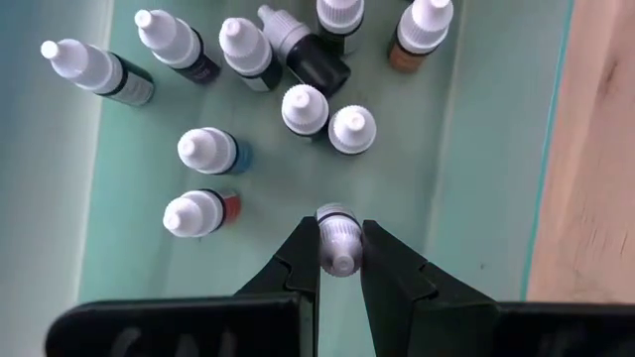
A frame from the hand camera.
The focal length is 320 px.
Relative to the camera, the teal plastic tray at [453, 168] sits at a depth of 149 millimetres.
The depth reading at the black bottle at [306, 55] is 136 millimetres.
